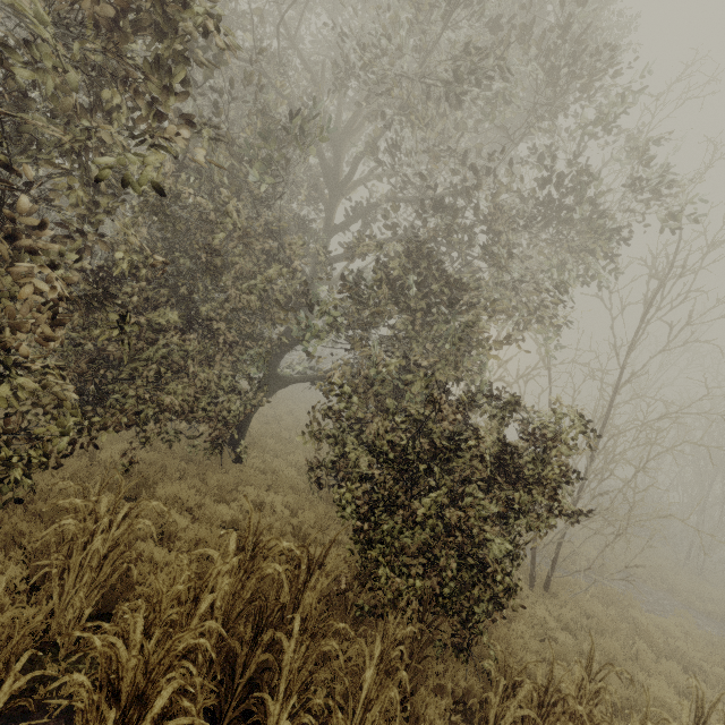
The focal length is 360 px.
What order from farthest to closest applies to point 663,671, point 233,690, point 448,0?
point 663,671, point 448,0, point 233,690

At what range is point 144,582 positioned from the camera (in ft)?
15.3

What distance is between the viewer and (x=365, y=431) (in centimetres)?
717

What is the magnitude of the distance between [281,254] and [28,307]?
6.47 meters

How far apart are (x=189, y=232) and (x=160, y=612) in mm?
6273

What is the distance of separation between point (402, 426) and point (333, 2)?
12.6 m

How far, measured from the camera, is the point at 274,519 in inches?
296

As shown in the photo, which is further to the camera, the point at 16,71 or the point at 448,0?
the point at 448,0

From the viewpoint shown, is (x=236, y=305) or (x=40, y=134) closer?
(x=40, y=134)

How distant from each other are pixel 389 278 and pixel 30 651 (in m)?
6.11

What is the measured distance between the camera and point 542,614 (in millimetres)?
7730

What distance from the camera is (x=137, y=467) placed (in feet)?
24.5

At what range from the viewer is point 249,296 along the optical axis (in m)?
6.62

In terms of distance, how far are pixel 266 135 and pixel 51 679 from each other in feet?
25.6

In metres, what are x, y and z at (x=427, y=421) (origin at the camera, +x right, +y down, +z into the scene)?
(0.95, 0.87, 5.28)

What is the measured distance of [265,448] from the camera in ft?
39.9

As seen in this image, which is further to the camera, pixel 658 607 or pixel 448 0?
pixel 658 607

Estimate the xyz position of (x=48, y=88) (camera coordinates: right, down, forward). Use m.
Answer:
(-2.47, -2.15, 2.85)

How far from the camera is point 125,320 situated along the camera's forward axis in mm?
3430

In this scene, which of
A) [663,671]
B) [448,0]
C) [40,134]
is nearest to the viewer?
[40,134]

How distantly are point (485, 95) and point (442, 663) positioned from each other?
32.8 feet

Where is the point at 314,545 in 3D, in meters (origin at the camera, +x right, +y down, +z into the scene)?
(-0.99, 3.77, 7.47)

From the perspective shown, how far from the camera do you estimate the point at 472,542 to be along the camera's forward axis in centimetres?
491
